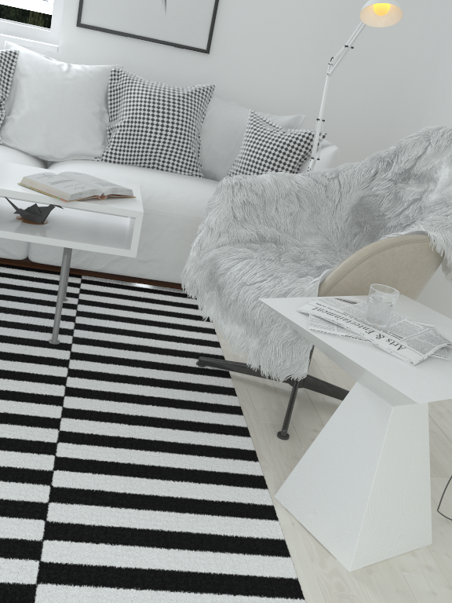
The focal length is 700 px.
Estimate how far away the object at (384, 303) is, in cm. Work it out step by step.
Endpoints: (386, 285), (373, 326)
Actual size ≈ 9.9 cm
Size in the image = √((386 − 373)² + (326 − 285)²) = 43 px
Distance = focal length × actual size ÷ size in the image = 700 × 9.9 ÷ 43 = 161.2 cm
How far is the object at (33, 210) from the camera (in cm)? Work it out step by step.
Endpoints: (5, 199), (60, 206)
Actual size ≈ 19.3 cm
Size in the image = √((60 − 5)² + (206 − 199)²) = 55 px
Distance = focal length × actual size ÷ size in the image = 700 × 19.3 ÷ 55 = 245.6 cm
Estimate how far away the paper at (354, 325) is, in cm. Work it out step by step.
Endpoints: (302, 306), (449, 357)
Actual size ≈ 36.0 cm
Size in the image = √((449 − 302)² + (357 − 306)²) = 156 px
Distance = focal length × actual size ÷ size in the image = 700 × 36.0 ÷ 156 = 161.5 cm
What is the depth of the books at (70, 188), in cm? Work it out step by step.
Endpoints: (23, 186), (125, 186)
Actual size ≈ 35.1 cm
Size in the image = 125 − 23 = 102 px
Distance = focal length × actual size ÷ size in the image = 700 × 35.1 ÷ 102 = 240.9 cm
